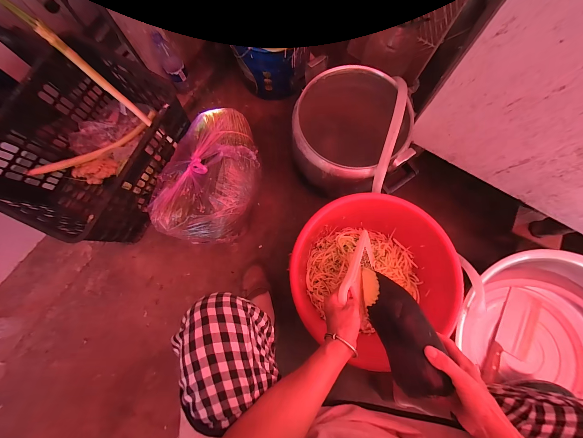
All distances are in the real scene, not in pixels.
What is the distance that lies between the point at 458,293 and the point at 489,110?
42.4 cm

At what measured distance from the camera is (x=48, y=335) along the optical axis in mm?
767

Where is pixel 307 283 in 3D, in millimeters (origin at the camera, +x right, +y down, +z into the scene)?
(51, 200, 765)

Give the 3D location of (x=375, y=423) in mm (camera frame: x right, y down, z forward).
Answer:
(135, 330, 396)

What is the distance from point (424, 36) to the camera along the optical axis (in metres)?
0.82

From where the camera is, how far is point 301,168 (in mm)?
854

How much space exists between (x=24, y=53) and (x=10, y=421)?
3.507ft

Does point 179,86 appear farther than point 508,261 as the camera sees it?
Yes

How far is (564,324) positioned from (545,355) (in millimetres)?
109

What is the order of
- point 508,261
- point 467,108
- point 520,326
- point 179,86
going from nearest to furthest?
point 467,108, point 508,261, point 520,326, point 179,86

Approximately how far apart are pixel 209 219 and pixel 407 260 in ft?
1.96

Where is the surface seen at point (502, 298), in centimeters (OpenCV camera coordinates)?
(63.9, 24.2, 74.3)

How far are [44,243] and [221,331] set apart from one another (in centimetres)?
83.2

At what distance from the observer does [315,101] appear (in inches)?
30.11

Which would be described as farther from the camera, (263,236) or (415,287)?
(263,236)

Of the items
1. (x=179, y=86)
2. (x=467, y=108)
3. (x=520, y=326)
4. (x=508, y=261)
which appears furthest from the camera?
(x=179, y=86)

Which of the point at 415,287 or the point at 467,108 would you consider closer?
the point at 467,108

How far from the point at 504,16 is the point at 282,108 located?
66.2cm

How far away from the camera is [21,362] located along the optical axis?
2.415ft

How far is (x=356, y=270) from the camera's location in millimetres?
508

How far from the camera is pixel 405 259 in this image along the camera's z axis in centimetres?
74.3

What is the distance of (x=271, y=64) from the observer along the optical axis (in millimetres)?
780

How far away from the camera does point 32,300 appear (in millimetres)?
760
